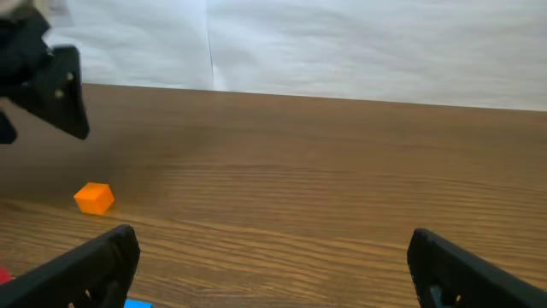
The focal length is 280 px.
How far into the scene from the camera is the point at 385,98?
1.965 ft

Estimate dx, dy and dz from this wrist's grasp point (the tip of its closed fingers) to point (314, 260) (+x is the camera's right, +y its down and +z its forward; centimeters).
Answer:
(4.2, 7.3, 18.0)

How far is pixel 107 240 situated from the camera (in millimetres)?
84

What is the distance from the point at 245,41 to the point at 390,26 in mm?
280

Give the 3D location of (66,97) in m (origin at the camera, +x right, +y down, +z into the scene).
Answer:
(-0.176, -0.051, 0.238)

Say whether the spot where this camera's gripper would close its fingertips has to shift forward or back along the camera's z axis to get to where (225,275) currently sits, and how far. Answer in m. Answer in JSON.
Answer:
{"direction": "forward", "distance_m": 0.165}

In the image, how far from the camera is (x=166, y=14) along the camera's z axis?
56.8 cm

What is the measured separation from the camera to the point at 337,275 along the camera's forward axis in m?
0.266

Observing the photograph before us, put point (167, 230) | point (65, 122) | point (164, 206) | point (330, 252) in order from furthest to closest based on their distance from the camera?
point (164, 206)
point (167, 230)
point (330, 252)
point (65, 122)

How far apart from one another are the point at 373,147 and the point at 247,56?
1.063 ft

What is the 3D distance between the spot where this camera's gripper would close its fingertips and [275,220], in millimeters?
228

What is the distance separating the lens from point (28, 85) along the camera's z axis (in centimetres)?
20.2

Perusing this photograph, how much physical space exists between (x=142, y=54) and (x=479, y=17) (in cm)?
67.0

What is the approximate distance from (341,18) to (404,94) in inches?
8.18

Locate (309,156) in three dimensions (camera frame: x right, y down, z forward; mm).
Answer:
(58, -1, 432)

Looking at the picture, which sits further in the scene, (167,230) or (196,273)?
(167,230)

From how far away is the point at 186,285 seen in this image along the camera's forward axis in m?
0.256

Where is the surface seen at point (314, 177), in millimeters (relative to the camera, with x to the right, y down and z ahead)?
(58, 29, 391)

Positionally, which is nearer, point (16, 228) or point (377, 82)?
point (16, 228)

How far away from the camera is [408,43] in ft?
1.738

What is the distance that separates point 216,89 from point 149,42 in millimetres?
173

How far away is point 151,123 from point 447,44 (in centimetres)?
57.1

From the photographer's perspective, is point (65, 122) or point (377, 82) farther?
point (377, 82)

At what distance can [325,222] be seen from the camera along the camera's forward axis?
32.2 centimetres

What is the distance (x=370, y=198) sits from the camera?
1.171 feet

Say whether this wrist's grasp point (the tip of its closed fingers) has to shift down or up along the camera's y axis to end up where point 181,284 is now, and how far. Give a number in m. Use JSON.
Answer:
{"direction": "down", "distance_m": 0.087}

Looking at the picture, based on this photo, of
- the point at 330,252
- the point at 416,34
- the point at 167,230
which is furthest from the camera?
the point at 416,34
